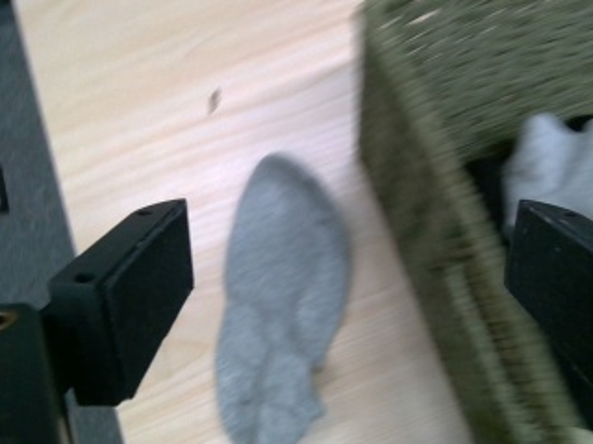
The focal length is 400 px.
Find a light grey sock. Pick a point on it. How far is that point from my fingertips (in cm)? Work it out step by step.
Where the fingertips would meet: at (360, 245), depth ≈ 11.2 cm
Light grey sock: at (288, 258), depth ≈ 23.4 cm
Ahead = object depth - fingertip depth = 23.4 - 11.2 = 12.2 cm
Right of the fingertips ≈ -3.1 cm
Down from the fingertips ≈ 1.5 cm
Straight-line distance = √(ahead² + right² + down²) = √(12.2² + (-3.1)² + 1.5²) = 12.7 cm
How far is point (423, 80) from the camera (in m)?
0.19
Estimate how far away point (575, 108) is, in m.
0.24
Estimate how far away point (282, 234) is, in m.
0.23
